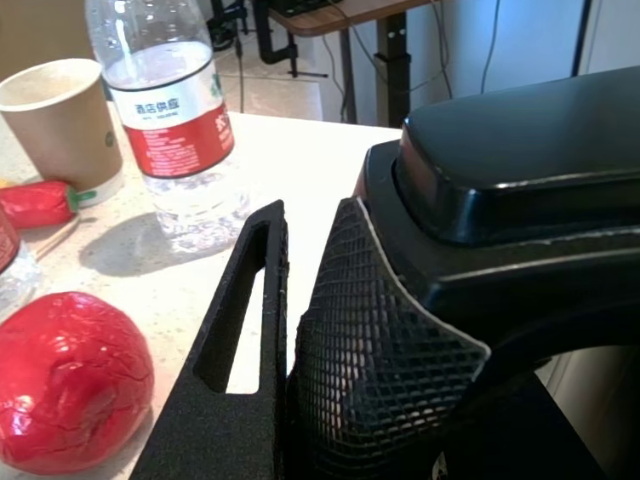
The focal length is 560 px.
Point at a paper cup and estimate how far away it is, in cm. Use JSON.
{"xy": [62, 130], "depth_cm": 39.4}
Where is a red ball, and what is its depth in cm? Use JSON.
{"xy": [58, 380], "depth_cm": 22.5}
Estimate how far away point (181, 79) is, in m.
0.303
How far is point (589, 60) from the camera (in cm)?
134.2
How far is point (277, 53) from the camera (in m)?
0.995
